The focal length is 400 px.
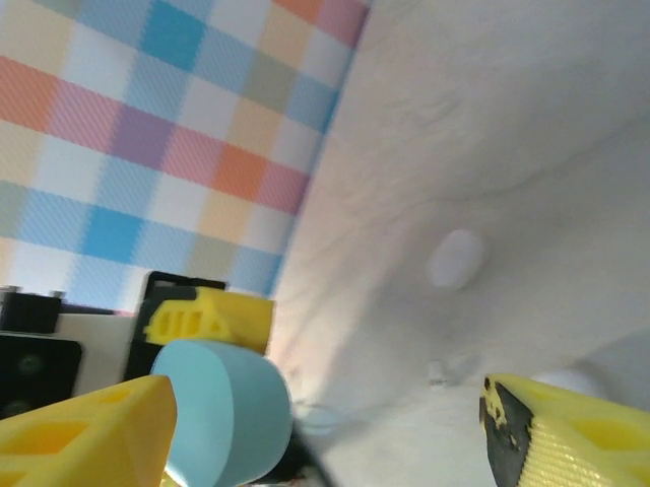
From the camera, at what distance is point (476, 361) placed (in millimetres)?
350

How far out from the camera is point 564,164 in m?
0.327

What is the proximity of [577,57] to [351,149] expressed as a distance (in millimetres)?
349

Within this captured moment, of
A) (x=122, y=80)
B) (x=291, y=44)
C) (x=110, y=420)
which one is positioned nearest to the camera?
(x=110, y=420)

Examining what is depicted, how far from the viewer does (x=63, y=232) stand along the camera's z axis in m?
0.653

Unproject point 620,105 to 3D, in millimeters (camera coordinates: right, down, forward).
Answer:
(228, -107, 301)

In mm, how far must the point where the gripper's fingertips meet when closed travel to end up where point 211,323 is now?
70

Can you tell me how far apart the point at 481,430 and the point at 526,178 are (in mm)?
221

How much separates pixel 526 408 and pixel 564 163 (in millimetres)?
317

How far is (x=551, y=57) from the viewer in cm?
36.3

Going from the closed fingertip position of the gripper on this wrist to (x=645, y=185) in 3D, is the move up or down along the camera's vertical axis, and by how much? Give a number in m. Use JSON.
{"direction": "up", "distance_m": 0.076}

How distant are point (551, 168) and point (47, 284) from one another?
74.0cm

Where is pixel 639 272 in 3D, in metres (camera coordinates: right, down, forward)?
(0.212, 0.018, 0.262)

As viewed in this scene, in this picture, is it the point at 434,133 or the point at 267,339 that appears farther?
the point at 434,133

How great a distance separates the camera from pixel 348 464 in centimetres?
45.7

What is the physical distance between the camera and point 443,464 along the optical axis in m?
0.351

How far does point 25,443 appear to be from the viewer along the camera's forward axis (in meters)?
0.067

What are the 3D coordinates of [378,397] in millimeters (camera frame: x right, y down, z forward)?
(65, 170, 444)

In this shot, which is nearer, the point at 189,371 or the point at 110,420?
the point at 110,420

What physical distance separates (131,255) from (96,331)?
21.86 inches

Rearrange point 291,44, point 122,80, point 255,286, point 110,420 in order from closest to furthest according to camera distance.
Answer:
point 110,420, point 122,80, point 291,44, point 255,286

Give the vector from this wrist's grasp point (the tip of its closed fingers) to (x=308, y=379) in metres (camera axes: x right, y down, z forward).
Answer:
(-0.019, 0.162, 0.487)

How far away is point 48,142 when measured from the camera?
61.5 centimetres

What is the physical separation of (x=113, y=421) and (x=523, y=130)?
1.315 feet

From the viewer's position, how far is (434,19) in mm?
542

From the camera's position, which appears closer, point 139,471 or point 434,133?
point 139,471

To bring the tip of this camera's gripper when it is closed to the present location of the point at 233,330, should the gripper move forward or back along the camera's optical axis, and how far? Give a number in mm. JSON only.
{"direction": "forward", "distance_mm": 52}
